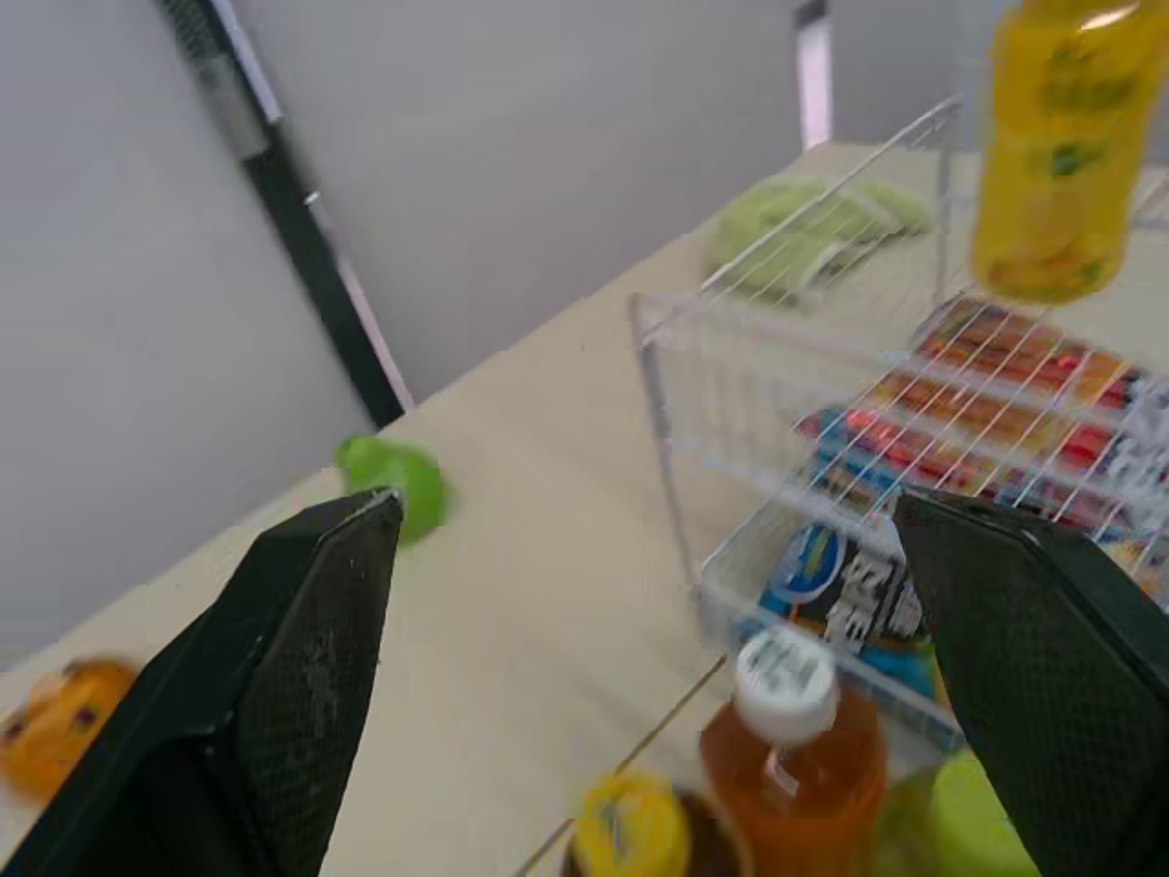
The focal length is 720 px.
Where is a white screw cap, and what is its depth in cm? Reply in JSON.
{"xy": [786, 675], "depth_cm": 22.2}
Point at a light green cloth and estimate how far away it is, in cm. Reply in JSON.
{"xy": [822, 242], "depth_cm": 65.1}
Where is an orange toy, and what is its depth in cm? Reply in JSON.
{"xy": [46, 735], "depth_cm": 40.5}
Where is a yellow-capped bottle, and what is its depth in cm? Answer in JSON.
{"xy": [1078, 63], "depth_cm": 26.3}
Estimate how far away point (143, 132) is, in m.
0.60
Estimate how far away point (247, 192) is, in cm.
66.6
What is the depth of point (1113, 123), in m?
0.27
